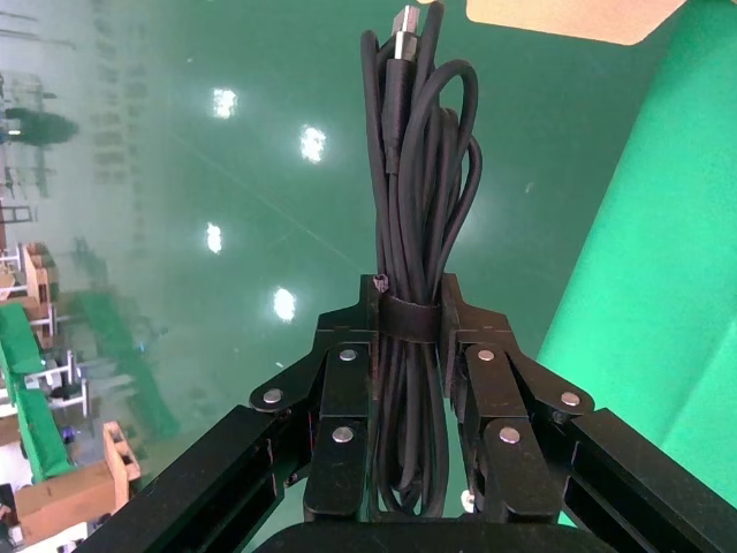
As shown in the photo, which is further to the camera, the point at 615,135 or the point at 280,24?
the point at 280,24

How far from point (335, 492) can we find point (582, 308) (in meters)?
0.379

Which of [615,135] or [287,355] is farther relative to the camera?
[287,355]

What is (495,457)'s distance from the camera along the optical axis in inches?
3.49

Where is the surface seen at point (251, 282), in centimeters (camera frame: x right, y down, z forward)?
(-19.1, 1.1, 82.7)

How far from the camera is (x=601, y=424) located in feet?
0.324

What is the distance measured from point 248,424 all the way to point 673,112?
14.44 inches

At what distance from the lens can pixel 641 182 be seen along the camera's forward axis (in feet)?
1.193

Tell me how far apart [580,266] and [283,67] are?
1.525 ft

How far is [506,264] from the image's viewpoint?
0.460 meters

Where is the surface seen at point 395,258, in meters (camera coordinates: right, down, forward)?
(0.008, -0.005, 0.151)

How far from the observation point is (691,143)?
337 millimetres

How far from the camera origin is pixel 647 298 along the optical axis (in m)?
0.373

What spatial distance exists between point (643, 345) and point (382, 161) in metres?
0.325

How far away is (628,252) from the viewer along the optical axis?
1.246 ft

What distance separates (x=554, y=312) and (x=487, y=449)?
369mm

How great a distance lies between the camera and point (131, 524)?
0.258 ft

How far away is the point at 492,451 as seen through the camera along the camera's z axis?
0.090m

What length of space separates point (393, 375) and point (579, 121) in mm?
322

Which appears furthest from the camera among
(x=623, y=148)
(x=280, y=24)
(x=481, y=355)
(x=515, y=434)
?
(x=280, y=24)

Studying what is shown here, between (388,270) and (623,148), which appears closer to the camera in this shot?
(388,270)

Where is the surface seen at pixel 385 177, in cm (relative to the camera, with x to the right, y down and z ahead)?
(0.5, -2.9, 14.9)

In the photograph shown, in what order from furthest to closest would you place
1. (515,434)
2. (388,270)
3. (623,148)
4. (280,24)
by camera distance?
(280,24) > (623,148) > (388,270) > (515,434)
